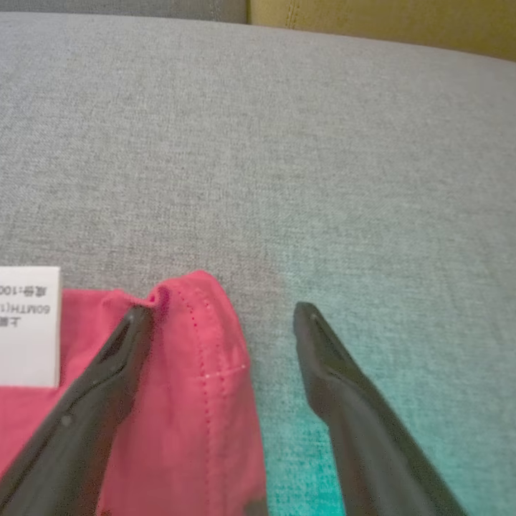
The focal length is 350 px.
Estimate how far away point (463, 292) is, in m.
0.126
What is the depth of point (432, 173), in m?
0.151
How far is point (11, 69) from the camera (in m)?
0.163
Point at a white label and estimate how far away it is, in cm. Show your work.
Location: (6, 323)
Opposite edges: (6, 385), (7, 267)
Span in the image = √((7 - 6)² + (385 - 267)²) = 118 px
Real span ≈ 3.1 cm
Distance = focal length · real span / span in the image = 350 · 3.1 / 118 = 9.2 cm
